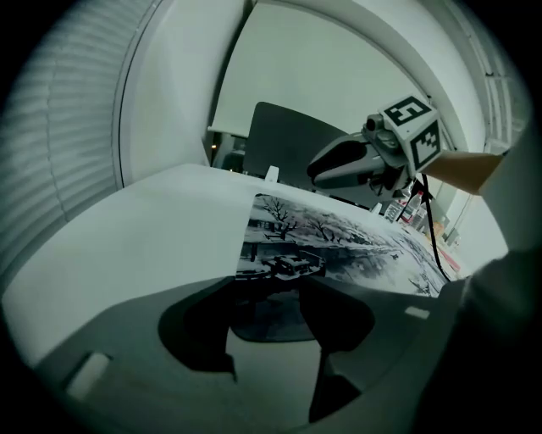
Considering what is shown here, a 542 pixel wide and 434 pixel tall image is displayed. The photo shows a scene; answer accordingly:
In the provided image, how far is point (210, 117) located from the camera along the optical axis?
1.708ft

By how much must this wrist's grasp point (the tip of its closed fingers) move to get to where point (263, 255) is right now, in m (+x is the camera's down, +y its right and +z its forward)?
(-0.001, -0.018, 0.047)

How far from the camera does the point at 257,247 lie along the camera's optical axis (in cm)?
16.6

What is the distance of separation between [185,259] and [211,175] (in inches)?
12.28

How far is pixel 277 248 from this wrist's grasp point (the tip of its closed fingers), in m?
0.06

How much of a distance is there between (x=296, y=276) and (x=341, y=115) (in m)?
0.71

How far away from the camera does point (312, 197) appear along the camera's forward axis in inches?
16.97

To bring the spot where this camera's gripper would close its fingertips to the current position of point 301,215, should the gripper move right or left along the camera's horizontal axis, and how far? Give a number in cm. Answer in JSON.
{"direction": "right", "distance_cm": 5.8}

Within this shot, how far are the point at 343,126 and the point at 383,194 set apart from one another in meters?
0.54

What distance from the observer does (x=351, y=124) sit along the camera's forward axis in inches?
19.45

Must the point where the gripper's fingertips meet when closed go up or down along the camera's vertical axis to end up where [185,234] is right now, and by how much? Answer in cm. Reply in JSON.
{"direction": "up", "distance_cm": 2.7}

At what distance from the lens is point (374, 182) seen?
0.17m

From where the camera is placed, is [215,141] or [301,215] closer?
[301,215]

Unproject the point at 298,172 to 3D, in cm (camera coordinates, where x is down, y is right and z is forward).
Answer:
(-15.4, 9.8, 45.0)

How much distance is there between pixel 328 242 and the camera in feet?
0.73

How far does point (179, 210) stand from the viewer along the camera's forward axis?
18.6 centimetres

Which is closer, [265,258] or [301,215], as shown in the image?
[265,258]

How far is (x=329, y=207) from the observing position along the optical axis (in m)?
0.40

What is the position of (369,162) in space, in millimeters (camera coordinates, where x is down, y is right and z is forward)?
(-68, 128, 136)

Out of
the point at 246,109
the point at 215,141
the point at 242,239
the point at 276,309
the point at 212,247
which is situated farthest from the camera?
the point at 215,141

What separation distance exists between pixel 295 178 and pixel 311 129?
18.1 centimetres

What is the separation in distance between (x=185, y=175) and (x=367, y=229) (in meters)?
0.57

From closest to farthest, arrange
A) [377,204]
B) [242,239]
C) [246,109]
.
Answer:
[242,239], [246,109], [377,204]

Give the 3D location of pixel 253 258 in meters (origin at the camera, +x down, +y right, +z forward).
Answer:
(0.053, -0.022, 0.147)

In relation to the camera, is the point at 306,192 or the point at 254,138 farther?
the point at 306,192

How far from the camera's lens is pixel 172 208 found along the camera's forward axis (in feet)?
0.60

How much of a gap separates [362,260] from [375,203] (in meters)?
0.49
